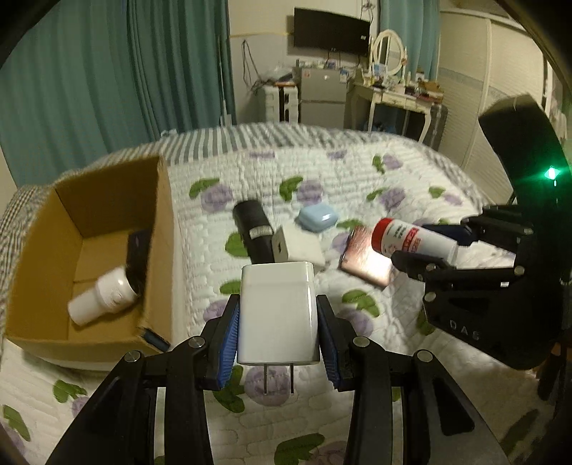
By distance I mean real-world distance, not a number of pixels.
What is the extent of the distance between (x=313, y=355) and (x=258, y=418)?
12.6 cm

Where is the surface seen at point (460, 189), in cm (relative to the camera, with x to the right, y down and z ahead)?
(35.7, -10.7, 30.6)

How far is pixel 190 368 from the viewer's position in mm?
62

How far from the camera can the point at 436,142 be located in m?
1.74

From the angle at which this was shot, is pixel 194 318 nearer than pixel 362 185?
Yes

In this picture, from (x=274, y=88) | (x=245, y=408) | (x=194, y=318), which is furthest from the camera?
(x=274, y=88)

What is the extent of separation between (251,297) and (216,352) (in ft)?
0.13

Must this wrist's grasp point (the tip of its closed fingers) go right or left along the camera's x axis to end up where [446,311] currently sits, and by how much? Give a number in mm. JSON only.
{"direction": "right", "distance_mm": 87}

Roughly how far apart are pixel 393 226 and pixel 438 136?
8.248 ft

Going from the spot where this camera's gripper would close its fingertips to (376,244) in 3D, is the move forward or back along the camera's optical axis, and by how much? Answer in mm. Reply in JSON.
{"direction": "forward", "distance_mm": 53}

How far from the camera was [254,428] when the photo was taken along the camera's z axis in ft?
0.47

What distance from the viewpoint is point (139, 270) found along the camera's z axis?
190 mm

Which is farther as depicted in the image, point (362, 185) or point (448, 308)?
point (362, 185)

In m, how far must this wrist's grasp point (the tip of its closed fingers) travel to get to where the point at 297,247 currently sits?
0.12

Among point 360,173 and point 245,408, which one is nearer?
point 245,408

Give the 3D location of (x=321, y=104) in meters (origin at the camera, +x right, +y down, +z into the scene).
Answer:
(0.369, -1.151, 1.519)

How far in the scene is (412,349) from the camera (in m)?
0.18

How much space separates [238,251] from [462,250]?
277 millimetres

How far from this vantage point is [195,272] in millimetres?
251

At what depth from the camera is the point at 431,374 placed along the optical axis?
53 millimetres

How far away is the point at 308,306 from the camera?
4.06 inches

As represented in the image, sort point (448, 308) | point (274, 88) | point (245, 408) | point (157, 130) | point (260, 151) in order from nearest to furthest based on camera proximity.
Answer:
point (448, 308) < point (245, 408) < point (260, 151) < point (274, 88) < point (157, 130)

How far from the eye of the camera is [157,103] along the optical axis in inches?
62.17

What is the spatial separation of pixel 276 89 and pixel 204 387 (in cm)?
178.4

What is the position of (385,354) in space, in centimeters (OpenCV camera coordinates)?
(4.0, 4.1, 6.7)

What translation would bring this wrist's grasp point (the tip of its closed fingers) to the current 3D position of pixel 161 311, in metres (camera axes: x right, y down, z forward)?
(-0.081, 0.012, 0.005)

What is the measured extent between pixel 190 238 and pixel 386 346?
0.28 meters
